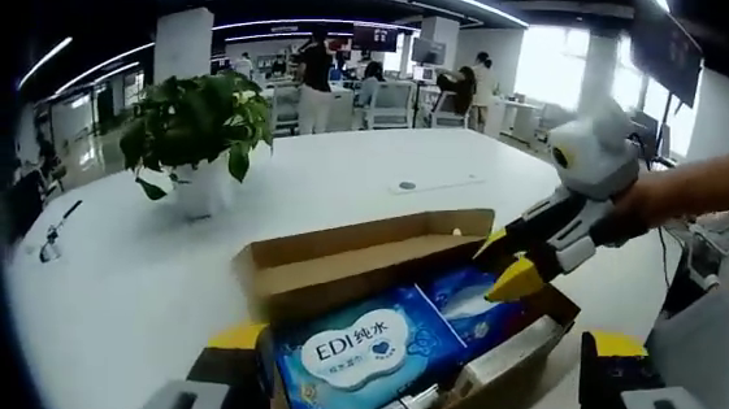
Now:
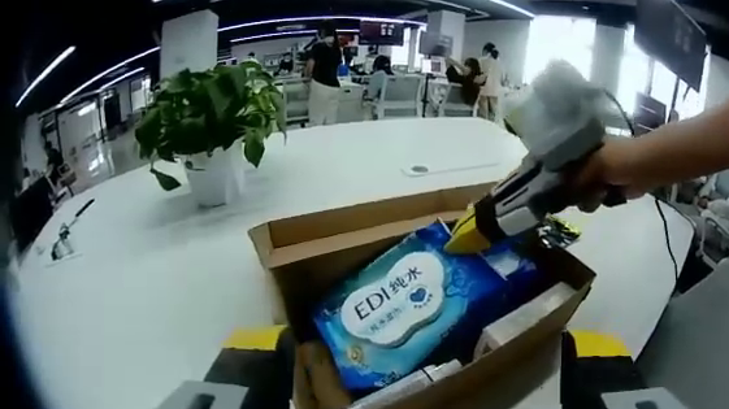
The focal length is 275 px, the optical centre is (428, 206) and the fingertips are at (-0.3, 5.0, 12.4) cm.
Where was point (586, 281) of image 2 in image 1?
[570, 315]
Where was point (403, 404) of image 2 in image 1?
out of view
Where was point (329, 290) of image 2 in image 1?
[297, 328]
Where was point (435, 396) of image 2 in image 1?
out of view
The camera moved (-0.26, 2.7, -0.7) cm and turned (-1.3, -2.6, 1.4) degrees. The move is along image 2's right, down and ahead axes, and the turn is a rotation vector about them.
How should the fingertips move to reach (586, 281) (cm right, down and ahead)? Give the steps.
In image 1: (570, 315)
Lens distortion: too large to triangulate
Depth by eye ~ 25.0 cm
Right of the camera ~ 16.8 cm
Down from the camera ~ 7.9 cm
From the fingertips = (right, down, depth) - fingertips = (16.8, 7.9, 25.0) - (-0.3, 5.0, 12.4) = (17.1, 2.9, 12.6) cm
Would closing now pinch that exact spot? no
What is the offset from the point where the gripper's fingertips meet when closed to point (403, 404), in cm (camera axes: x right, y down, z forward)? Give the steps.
In image 1: out of view, so can't triangulate
Depth by eye ~ 14.5 cm
Right of the camera ~ -1.7 cm
Down from the camera ~ 13.0 cm
From the fingertips = (right, down, depth) - fingertips = (-1.7, 13.0, 14.5) - (-0.3, 5.0, 12.4) = (-1.4, 8.0, 2.1) cm
Would closing now pinch that exact spot? no
